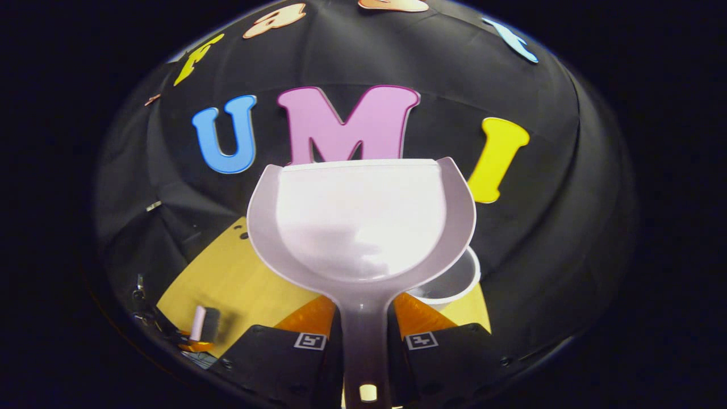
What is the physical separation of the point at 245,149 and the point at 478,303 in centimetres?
102.4

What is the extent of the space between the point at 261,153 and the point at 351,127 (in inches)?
13.12

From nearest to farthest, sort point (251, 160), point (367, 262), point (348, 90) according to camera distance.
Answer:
point (367, 262), point (348, 90), point (251, 160)

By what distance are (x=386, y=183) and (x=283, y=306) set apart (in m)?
0.518

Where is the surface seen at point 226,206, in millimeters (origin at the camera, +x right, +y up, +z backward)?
(-667, 14, -699)

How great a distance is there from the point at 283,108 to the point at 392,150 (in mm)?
367

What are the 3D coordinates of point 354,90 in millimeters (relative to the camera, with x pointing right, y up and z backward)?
(-28, 358, -386)

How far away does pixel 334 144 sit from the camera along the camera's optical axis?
0.496 m

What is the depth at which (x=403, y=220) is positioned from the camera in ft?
0.517

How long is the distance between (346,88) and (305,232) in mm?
447

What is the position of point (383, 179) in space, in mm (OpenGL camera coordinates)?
(18, 32, -168)

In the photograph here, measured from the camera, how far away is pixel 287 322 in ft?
0.249

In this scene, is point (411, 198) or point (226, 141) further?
point (226, 141)

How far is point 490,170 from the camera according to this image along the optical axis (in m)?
0.448

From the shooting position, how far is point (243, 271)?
1.642 feet

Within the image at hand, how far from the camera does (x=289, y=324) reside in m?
0.074

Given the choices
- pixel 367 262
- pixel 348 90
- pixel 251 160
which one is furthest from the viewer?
pixel 251 160

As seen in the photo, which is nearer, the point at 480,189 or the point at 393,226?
the point at 393,226

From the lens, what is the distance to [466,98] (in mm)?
366

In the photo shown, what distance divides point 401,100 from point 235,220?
0.887 meters

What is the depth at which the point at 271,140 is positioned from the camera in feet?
1.648

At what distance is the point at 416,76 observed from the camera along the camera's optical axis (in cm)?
34.9

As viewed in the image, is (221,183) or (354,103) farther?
(221,183)
